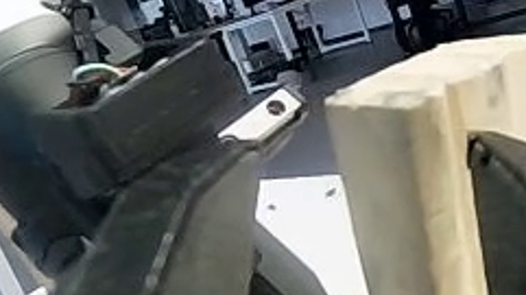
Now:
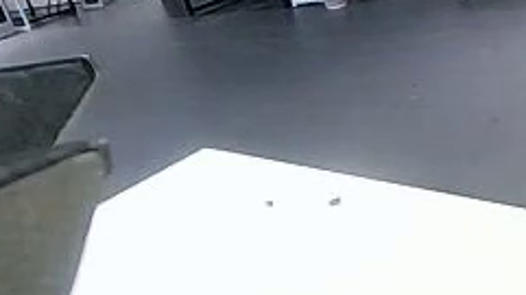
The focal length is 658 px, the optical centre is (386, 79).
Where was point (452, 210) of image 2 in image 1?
hidden
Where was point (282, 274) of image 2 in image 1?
[297, 248]
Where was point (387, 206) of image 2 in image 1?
hidden
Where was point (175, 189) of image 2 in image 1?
hidden
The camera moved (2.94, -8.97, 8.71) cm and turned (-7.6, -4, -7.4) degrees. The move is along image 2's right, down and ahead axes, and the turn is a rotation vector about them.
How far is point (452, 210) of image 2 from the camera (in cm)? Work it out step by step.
Same point in image 1: hidden, so can't triangulate
Depth ≈ 51.6 cm
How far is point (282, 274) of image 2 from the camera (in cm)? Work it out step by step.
Same point in image 1: (297, 248)
Lens distortion: small
Without the rotation = (297, 248) rotated by (7.6, 4, 7.4) degrees = (330, 147)
Shift in y = 147 - 274 = -127 px
Pixels from centre = 147 - 79 = 68 px
Depth = (focal length * move down - pixels from centre * move ahead) / shift = (658 * (-8.97) - 68 * 8.71) / (-127) = (-5902.26 - 592.28) / (-127) = -6494.54 / (-127) = 51.1 cm
